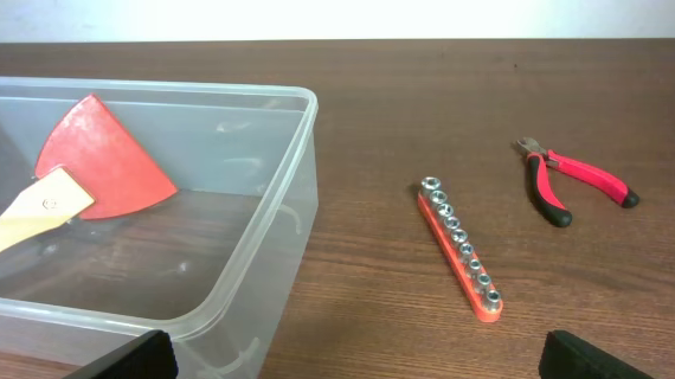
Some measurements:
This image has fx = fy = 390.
- Splitting the picture with one vertical line so the orange socket rail at (x=489, y=316) and the wooden handle at (x=55, y=199) land on different sides, which side gets the orange socket rail at (x=489, y=316): left or right?
A) left B) right
- B
- If the wooden handle at (x=55, y=199) is towed to the right on screen, is it being pulled toward the orange socket rail at (x=489, y=316)?
A) no B) yes
- B
- Is it false that the container at (x=181, y=269) sits right of the photo's centre?
A) yes B) no
- A
